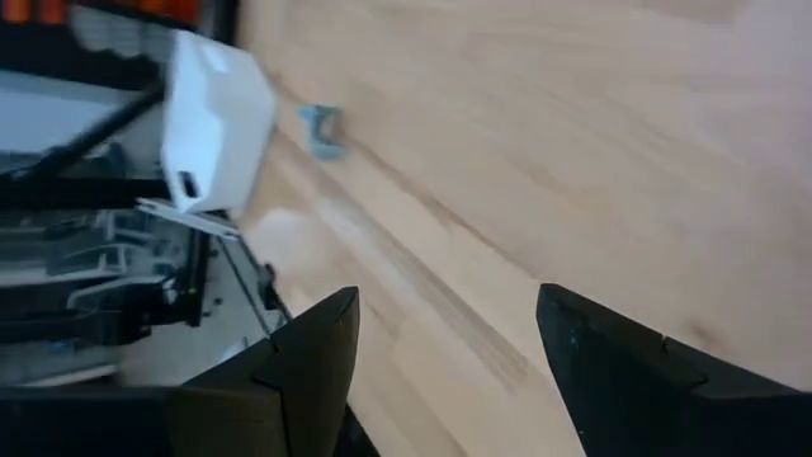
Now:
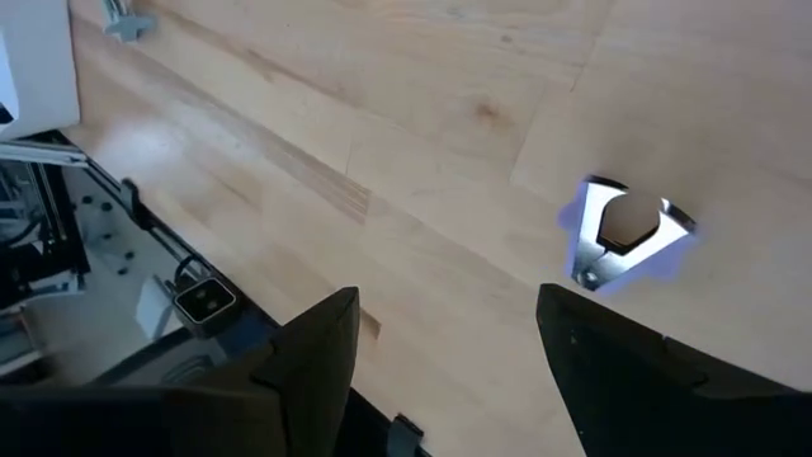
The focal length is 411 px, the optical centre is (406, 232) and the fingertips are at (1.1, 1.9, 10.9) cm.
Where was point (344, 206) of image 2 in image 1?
[495, 367]
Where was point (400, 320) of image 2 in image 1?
out of view
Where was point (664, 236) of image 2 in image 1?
out of view
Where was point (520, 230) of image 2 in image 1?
out of view
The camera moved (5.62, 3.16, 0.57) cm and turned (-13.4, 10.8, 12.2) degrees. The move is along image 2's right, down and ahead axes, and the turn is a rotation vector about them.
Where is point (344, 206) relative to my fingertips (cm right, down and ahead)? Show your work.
Same point in image 1: (495, 367)
Lens distortion: small
Corrected for the turn = (495, 367) rotated by (13.4, -10.8, -12.2) degrees = (429, 253)
Shift in x = 429 - 344 = 85 px
Pixels from centre = 429 - 406 = 23 px
Depth = (focal length · move right - pixels from centre · move ahead) / shift = (411 · 5.62 - 23 · 0.57) / 85 = (2309.82 - 13.11) / 85 = 2296.71 / 85 = 27.0 cm
Right of the camera = (x - centre x) · depth / focal length = (344 - 406) · 27.0 / 411 = -4.1 cm
Down from the camera = (y - centre y) · depth / focal length = (206 - 232) · 27.0 / 411 = -1.7 cm
From the fingertips = (right, down, depth) - fingertips = (-4.1, -1.7, 27.0) - (1.1, 1.9, 10.9) = (-5.2, -3.6, 16.1) cm
Between the fingers? no
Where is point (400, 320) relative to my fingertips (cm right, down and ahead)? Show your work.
Same point in image 1: out of view, so can't triangulate
Depth by eye ≈ 28.0 cm
Right of the camera = (x - centre x) · depth / focal length = (400 - 406) · 28.0 / 411 = -0.4 cm
Down from the camera = (y - centre y) · depth / focal length = (320 - 232) · 28.0 / 411 = 6.0 cm
From the fingertips = (right, down, depth) - fingertips = (-0.4, 6.0, 28.0) - (1.1, 1.9, 10.9) = (-1.5, 4.1, 17.1) cm
Between the fingers? no
